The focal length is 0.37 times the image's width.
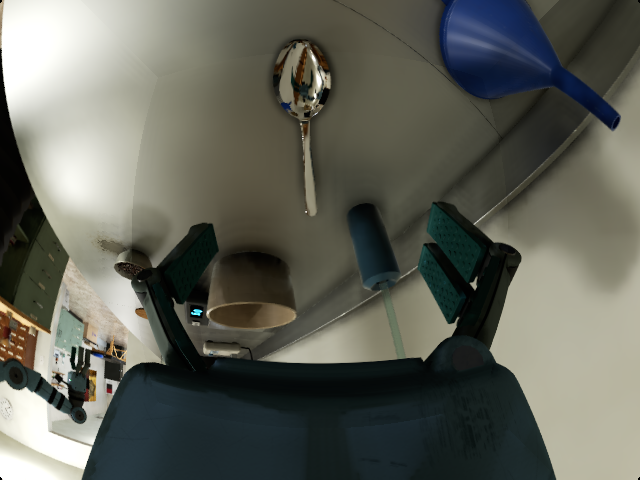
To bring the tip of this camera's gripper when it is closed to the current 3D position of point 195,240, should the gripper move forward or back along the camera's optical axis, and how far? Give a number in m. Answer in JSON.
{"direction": "back", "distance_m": 0.022}

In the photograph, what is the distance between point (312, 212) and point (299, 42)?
0.591 feet

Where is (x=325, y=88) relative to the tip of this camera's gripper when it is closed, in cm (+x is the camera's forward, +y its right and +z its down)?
(1.7, 0.4, -10.6)

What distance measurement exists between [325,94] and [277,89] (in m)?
0.034

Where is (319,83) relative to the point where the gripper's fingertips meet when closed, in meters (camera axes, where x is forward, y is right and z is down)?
(0.016, 0.000, -0.110)

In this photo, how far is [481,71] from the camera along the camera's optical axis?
0.117 metres

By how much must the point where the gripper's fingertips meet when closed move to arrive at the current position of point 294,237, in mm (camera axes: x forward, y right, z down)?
(180, -33, -1)

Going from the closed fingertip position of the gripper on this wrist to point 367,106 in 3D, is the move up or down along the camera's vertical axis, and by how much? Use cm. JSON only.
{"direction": "up", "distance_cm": 10.7}

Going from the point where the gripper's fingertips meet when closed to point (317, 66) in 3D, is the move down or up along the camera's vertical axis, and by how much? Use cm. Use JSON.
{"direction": "up", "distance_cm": 11.7}

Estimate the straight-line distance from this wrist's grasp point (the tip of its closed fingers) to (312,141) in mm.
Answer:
106

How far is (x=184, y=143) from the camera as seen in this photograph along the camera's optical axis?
0.172 meters

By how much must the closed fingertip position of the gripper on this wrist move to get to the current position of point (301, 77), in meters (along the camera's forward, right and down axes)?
(0.014, -0.013, -0.114)

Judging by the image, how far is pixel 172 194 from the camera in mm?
215

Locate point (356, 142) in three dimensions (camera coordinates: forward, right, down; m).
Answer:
(0.202, 0.033, -0.088)

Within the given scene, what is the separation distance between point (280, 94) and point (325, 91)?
3.2 cm

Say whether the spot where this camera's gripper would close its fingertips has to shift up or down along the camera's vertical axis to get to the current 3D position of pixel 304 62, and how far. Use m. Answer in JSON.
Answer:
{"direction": "up", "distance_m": 0.120}

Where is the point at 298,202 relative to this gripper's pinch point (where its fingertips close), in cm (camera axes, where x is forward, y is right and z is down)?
(12.7, -2.3, -3.9)

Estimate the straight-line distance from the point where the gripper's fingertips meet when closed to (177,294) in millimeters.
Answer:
79

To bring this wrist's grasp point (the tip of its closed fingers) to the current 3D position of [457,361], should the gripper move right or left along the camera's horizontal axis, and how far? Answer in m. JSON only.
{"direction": "right", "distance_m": 0.027}

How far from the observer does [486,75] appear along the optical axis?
0.118 metres
